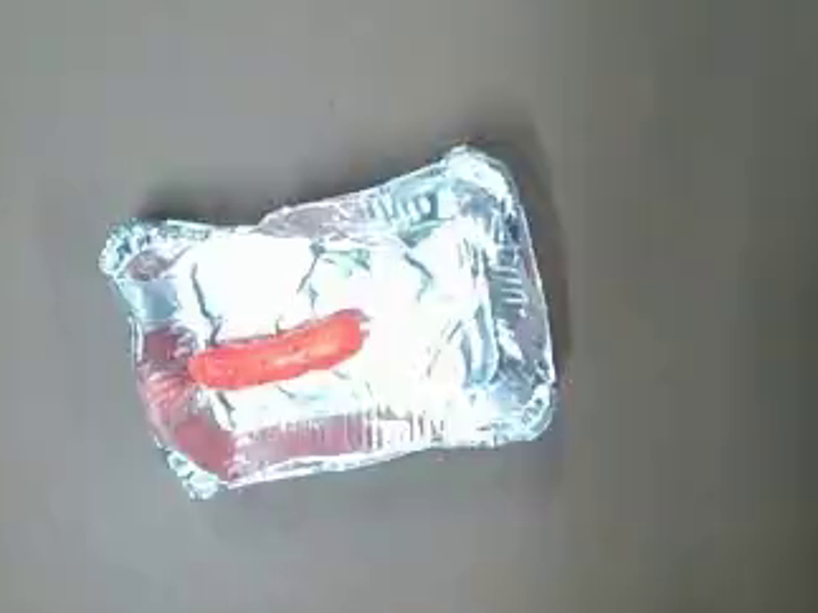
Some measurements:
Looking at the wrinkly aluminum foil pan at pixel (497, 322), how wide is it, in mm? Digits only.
147
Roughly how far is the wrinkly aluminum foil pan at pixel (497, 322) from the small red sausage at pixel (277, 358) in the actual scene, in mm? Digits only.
127
